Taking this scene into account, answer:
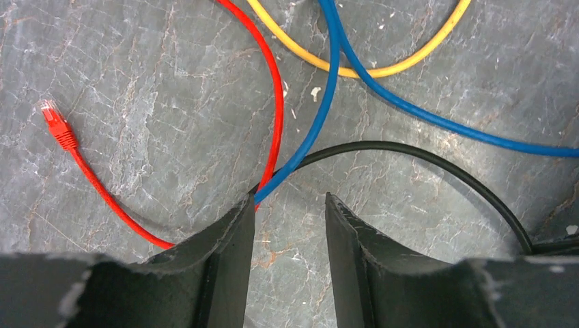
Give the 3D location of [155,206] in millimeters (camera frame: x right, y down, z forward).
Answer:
(-118, 35, 251)

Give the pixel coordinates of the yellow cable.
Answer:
[382,72]

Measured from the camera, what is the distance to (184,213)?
0.247 metres

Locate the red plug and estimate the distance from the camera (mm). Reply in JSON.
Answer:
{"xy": [50, 116], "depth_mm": 253}

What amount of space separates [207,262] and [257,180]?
0.541 feet

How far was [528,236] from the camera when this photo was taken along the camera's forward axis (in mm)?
204

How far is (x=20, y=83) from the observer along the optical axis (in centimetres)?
25.9

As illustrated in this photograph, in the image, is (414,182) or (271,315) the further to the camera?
(271,315)

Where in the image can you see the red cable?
(276, 89)

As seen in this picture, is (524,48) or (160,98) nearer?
(524,48)

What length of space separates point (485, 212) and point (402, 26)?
0.477 ft

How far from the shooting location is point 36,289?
0.103 ft

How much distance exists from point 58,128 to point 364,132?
25.6 cm

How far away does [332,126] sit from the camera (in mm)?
222

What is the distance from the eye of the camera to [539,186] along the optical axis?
0.670 ft

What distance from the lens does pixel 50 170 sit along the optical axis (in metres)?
0.263

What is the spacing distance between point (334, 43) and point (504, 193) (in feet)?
0.524

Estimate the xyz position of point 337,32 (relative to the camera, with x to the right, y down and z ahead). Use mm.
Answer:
(30, -91, 202)

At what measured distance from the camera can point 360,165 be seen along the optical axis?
0.222 m
